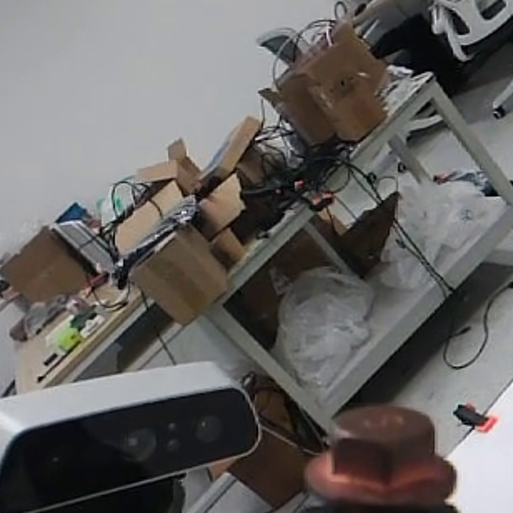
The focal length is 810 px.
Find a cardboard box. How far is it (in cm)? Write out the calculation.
Position in the image: (47, 270)
Edges: (23, 296), (70, 249)
Apparent size = √((70 - 23)² + (296 - 249)²) = 66 px
Physical size ≈ 32.2 cm
Distance from the camera = focal length · physical size / apparent size = 810 · 32.2 / 66 = 395.2 cm
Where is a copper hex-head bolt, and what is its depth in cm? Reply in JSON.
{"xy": [383, 462], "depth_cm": 10.8}
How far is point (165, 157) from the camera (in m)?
4.653
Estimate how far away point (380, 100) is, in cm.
273.9
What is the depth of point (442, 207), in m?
3.038
